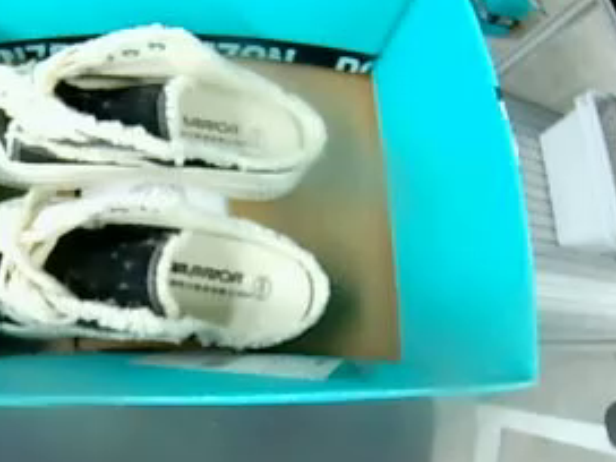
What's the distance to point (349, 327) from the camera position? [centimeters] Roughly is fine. 36
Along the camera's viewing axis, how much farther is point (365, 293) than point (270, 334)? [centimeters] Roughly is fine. 7
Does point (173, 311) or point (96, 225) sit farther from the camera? point (96, 225)
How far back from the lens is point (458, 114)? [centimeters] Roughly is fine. 31
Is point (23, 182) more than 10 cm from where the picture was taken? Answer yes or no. Yes.
